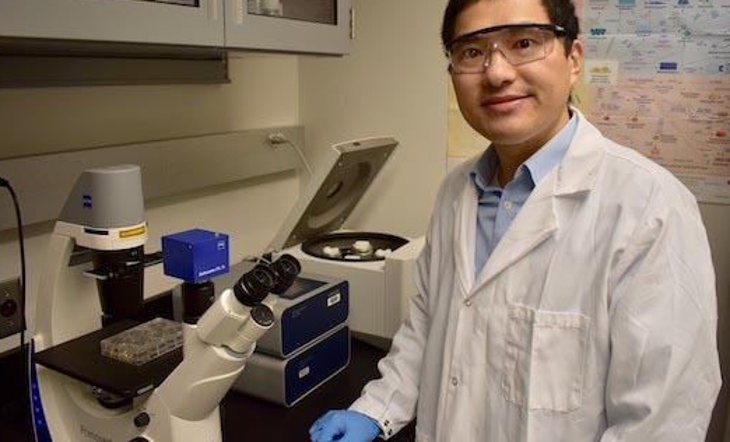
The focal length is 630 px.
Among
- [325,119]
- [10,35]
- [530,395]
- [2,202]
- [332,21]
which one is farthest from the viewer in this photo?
[325,119]

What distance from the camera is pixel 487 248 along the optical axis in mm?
1162

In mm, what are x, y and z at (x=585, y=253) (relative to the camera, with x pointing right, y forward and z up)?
(351, 1001, -52)

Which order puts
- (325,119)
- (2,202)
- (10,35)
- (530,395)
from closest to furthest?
1. (10,35)
2. (530,395)
3. (2,202)
4. (325,119)

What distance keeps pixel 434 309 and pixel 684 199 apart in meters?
0.49

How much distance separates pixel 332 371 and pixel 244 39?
2.46 ft

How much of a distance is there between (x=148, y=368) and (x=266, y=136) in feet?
3.38

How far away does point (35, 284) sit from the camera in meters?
1.40

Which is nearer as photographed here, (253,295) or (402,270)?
(253,295)

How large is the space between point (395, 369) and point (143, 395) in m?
0.49

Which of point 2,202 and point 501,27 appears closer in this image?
point 501,27

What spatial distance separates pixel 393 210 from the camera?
2078 millimetres

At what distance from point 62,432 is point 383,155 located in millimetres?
1055

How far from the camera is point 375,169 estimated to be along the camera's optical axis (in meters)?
1.88

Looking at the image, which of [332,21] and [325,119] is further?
[325,119]

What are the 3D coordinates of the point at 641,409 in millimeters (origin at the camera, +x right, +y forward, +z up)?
(399, 908, -271)

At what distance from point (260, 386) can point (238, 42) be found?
69cm

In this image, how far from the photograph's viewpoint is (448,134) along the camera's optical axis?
1.94 meters

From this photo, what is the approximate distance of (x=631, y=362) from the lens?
919 mm

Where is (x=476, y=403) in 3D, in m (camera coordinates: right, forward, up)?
(0.19, 1.09, -0.31)

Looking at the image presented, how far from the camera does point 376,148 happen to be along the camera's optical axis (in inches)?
67.3

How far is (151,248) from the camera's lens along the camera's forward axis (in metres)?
1.67

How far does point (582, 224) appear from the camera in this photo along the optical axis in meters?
1.02
